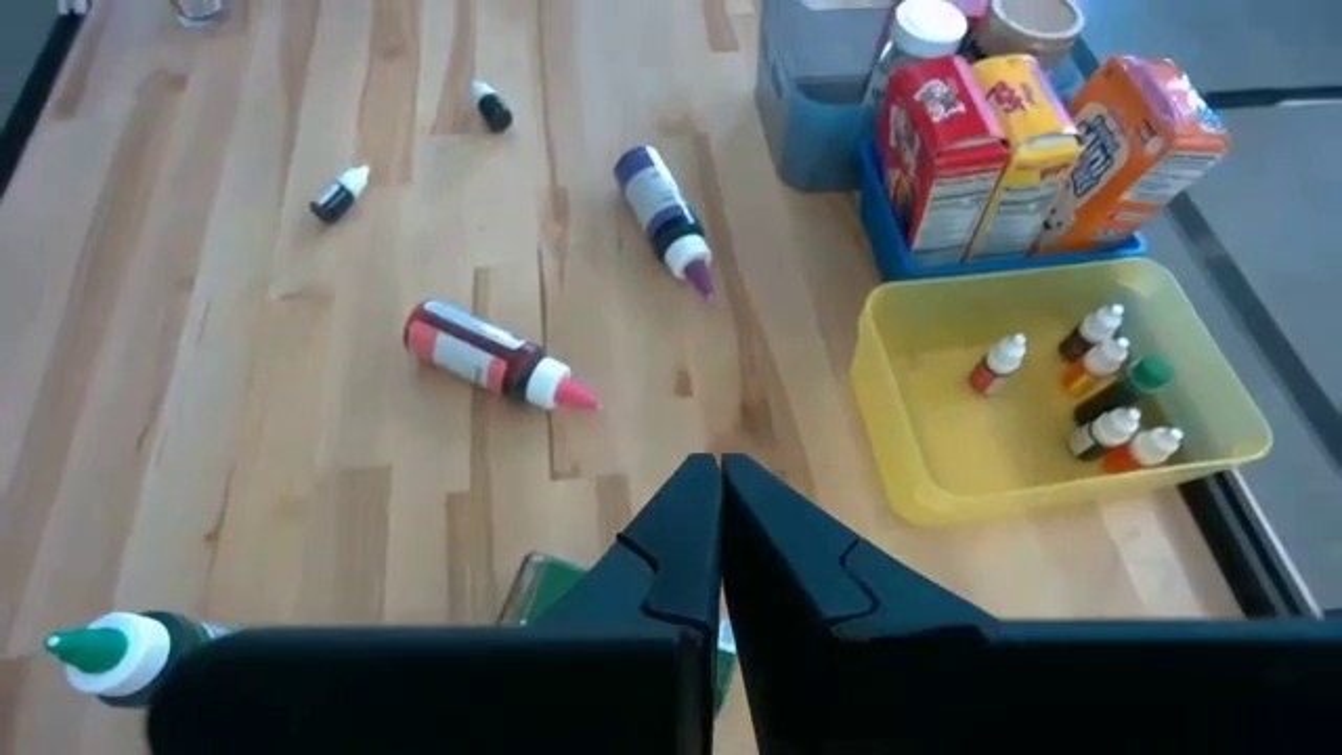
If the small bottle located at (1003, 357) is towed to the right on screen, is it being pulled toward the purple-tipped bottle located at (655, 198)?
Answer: No
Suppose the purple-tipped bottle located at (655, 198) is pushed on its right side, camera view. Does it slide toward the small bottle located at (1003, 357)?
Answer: No
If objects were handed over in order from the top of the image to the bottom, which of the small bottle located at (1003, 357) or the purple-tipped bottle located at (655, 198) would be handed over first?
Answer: The purple-tipped bottle
